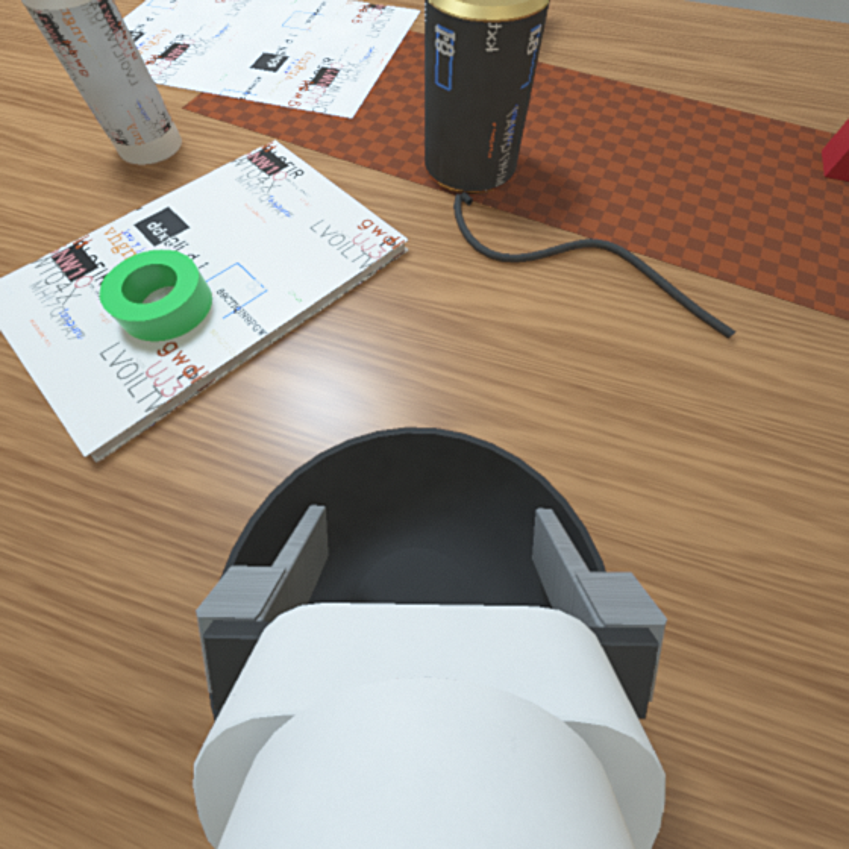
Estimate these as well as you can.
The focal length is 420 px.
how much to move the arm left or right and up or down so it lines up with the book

119 millimeters to the left, 115 millimeters up.

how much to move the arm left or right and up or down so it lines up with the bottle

223 millimeters to the left, 247 millimeters up.

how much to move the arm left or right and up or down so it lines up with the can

28 millimeters to the right, 222 millimeters up.

